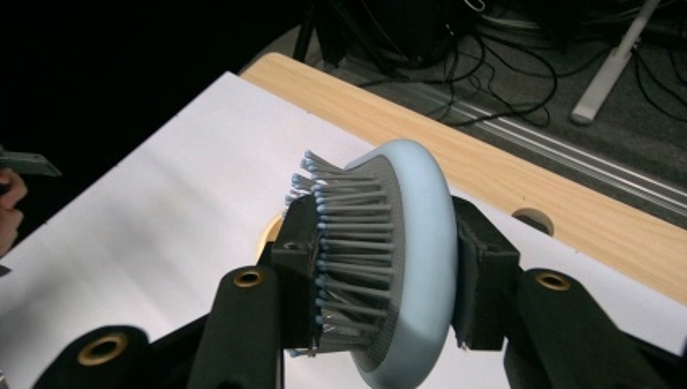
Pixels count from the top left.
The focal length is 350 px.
How far is the spot at pixel column 153, row 245 beyond the spot at pixel column 404, row 362 as seen from the camera? [millimetres]
389 millimeters
From the camera, how far is the light blue hairbrush at column 397, row 268? [millimetres]
85 millimeters
Which one is less deep in the scene, the spot at pixel column 190, row 299 or the spot at pixel column 465, row 363?
the spot at pixel column 465, row 363
which is deeper the spot at pixel column 342, row 182 or the spot at pixel column 245, row 83
the spot at pixel column 245, row 83
What's the distance to the spot at pixel column 425, row 36 from the camera position? [millimetres]
1420 millimeters
Not the pixel distance, the real one: how far is the spot at pixel column 404, row 362 from the light blue hairbrush at column 397, row 268? [millimetres]
21 millimeters
